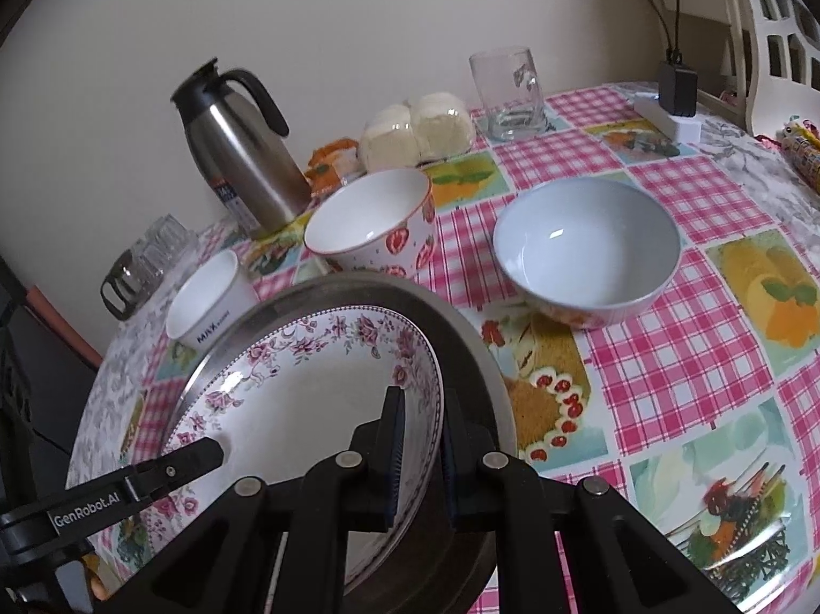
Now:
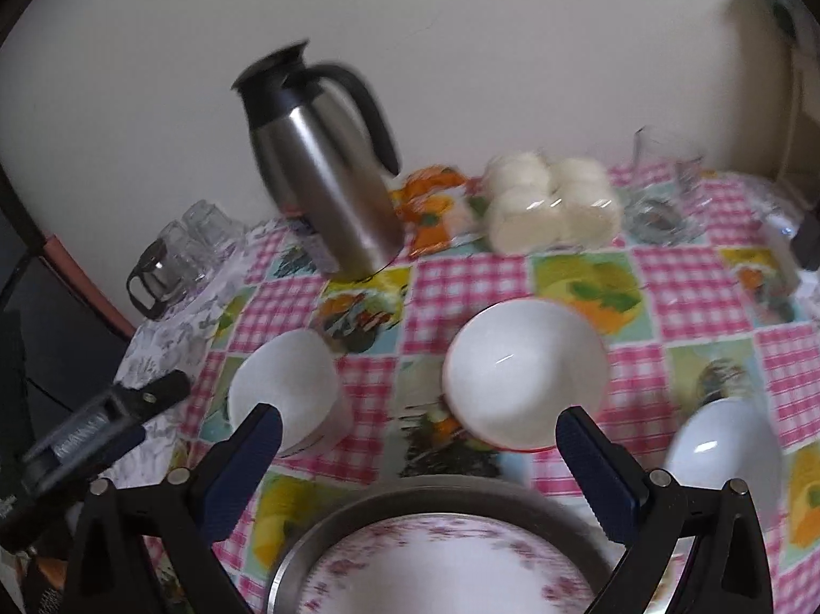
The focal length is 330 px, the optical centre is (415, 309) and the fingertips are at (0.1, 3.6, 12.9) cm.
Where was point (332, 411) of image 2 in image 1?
[231, 287]
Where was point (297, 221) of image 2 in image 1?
[222, 189]
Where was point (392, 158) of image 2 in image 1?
[281, 124]
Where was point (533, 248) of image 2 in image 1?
[402, 166]
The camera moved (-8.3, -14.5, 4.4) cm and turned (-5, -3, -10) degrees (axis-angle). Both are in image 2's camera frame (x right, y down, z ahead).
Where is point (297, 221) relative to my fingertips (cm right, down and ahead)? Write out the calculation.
In image 1: (222, 189)
Lens distortion: too large to triangulate
Depth ≈ 32.3 cm
Right of the camera ≈ -12.5 cm
Down from the camera ≈ -9.2 cm
From the fingertips = (right, down, depth) - fingertips = (-12.5, -9.2, 32.3) - (0.1, 3.6, 12.9) = (-12.6, -12.8, 19.4) cm
If I closed now, would that point be between the fingertips? no
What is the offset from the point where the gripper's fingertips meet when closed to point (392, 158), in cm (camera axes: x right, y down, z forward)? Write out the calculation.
In image 1: (281, 124)
Lens distortion: too large to triangulate
Depth ≈ 27.7 cm
Right of the camera ≈ -2.1 cm
Down from the camera ≈ -13.8 cm
From the fingertips = (right, down, depth) - fingertips = (-2.1, -13.8, 27.7) - (0.1, 3.6, 12.9) = (-2.2, -17.4, 14.8) cm
If I closed now, would that point be between the fingertips? no
